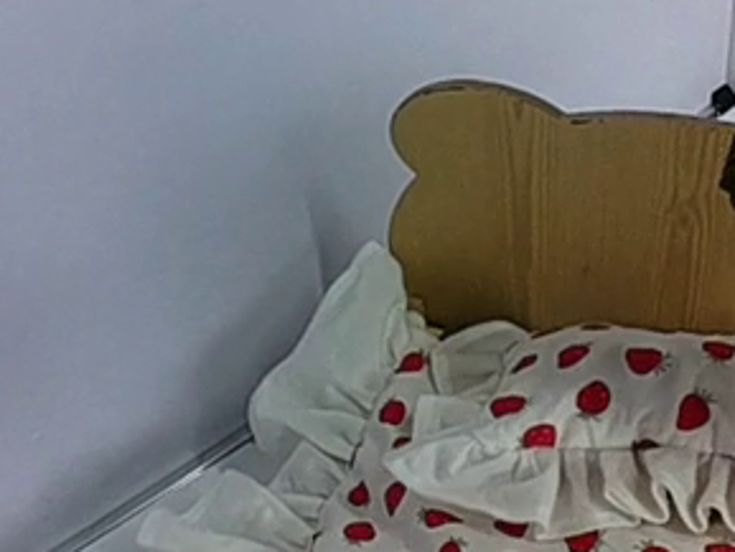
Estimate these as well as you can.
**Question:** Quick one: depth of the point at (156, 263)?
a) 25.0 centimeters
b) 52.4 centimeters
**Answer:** b

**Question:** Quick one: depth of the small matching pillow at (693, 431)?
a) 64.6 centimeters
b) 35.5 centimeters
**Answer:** b

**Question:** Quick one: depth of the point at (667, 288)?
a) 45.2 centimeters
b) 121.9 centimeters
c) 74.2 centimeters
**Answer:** a

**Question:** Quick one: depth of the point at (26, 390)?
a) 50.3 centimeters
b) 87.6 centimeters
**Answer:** a

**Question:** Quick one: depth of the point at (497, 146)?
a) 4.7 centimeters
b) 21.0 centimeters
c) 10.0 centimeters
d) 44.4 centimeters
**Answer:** d

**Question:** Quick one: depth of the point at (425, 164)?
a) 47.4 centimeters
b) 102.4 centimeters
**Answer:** a

